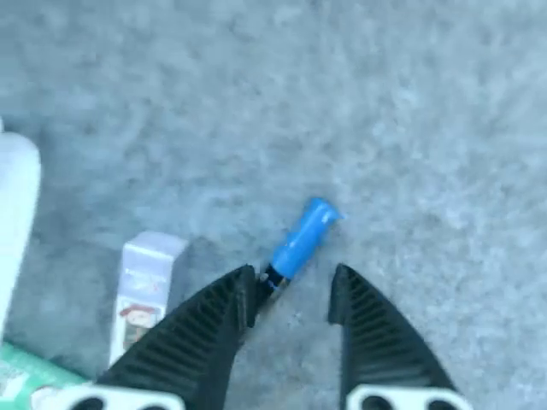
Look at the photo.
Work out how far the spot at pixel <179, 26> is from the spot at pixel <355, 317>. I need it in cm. 9.6 centimeters
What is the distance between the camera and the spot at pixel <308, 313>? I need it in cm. 13.3 centimeters
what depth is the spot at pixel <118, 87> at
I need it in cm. 11.9 centimeters
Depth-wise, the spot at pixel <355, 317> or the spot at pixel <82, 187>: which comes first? the spot at pixel <355, 317>
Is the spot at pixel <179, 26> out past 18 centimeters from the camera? no
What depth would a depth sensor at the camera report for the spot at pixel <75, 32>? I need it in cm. 11.5 centimeters
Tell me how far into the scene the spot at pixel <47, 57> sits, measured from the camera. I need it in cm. 11.8 centimeters
